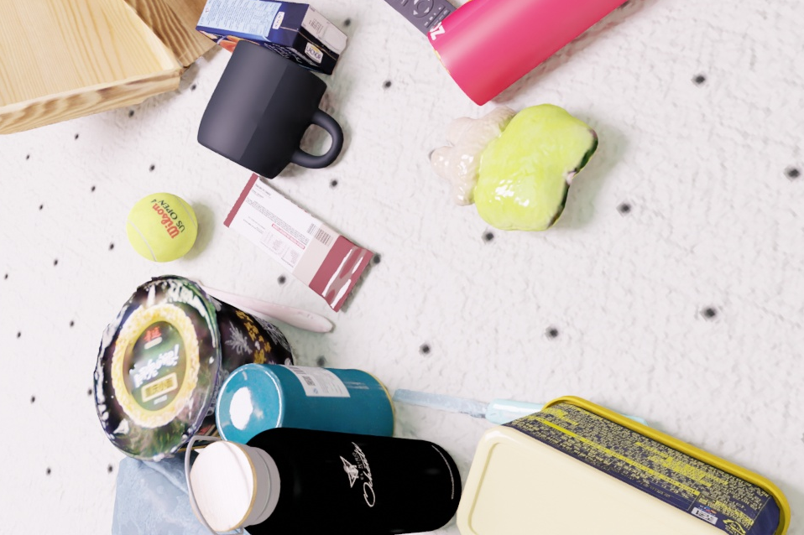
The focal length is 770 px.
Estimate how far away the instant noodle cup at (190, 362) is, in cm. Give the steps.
Edge pixels: (112, 444), (270, 322)
Physical size ≈ 15.8 cm
Apparent size = √((270 − 112)² + (444 − 322)²) = 200 px
Distance from the camera = focal length × physical size / apparent size = 770 × 15.8 / 200 = 60.8 cm
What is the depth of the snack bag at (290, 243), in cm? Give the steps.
Edge pixels: (235, 201), (356, 283)
Physical size ≈ 12.4 cm
Apparent size = √((356 − 235)² + (283 − 201)²) = 146 px
Distance from the camera = focal length × physical size / apparent size = 770 × 12.4 / 146 = 65.4 cm
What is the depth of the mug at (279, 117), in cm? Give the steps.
Edge pixels: (215, 87), (342, 149)
Physical size ≈ 12.0 cm
Apparent size = √((342 − 215)² + (149 − 87)²) = 141 px
Distance from the camera = focal length × physical size / apparent size = 770 × 12.0 / 141 = 65.5 cm
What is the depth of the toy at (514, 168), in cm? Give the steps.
Edge pixels: (431, 154), (594, 154)
Physical size ≈ 11.3 cm
Apparent size = 594 − 431 = 163 px
Distance from the camera = focal length × physical size / apparent size = 770 × 11.3 / 163 = 53.4 cm
